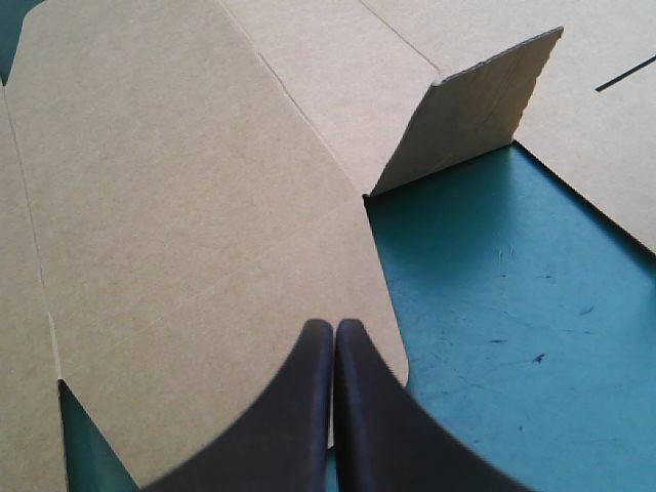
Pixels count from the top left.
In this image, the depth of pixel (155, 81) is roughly 37 centimeters.
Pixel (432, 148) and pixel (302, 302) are 10 centimeters apart.
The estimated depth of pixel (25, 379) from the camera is 26 centimeters.
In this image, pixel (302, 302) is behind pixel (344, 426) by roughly 17 centimeters.
